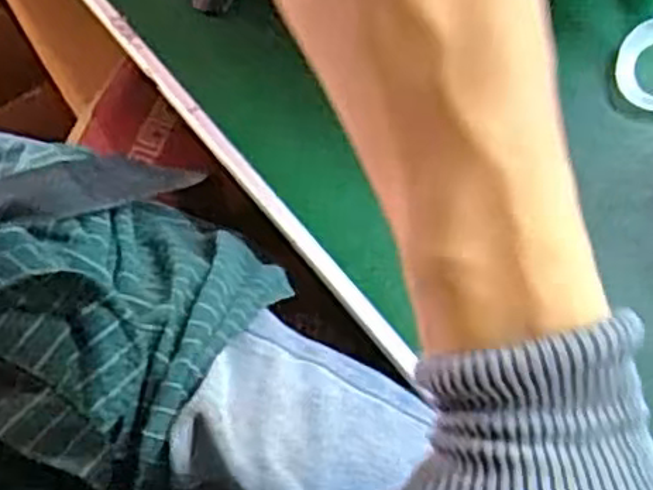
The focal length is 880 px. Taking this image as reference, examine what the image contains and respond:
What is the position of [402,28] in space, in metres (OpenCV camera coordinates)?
(0.019, -0.052, 0.216)

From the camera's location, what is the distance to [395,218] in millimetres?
232

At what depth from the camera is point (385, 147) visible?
229mm

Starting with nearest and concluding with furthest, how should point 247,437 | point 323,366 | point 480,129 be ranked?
point 480,129
point 247,437
point 323,366

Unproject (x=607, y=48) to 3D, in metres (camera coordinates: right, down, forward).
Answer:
(0.168, -0.118, 0.521)

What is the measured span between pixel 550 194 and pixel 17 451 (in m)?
0.23

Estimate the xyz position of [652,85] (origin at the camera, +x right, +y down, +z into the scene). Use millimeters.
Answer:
(190, -93, 505)

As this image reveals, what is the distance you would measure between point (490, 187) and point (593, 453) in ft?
0.24

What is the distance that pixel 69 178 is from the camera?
1.433 feet

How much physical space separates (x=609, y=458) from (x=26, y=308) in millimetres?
253

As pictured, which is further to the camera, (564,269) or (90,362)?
(90,362)

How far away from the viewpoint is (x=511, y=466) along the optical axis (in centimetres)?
22.0

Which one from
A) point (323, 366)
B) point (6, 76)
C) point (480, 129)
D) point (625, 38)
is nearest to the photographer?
point (480, 129)

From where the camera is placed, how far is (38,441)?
350 mm

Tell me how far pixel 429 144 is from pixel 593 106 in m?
0.32

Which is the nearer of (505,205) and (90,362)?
(505,205)

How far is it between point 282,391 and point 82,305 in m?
0.09

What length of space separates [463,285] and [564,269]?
2.7 cm

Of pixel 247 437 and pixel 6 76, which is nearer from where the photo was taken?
pixel 247 437

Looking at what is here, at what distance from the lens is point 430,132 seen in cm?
22.0

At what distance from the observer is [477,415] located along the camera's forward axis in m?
0.23

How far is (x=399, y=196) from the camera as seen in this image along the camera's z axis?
230mm

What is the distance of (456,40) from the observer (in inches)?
8.37
